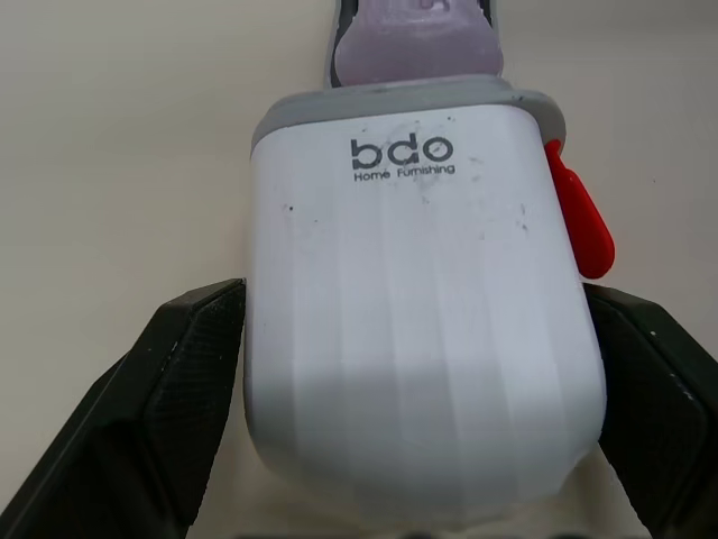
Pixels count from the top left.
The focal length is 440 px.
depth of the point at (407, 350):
2.7 in
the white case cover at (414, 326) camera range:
2.8 in
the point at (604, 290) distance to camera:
3.3 in
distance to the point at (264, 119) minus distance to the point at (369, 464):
1.1 in
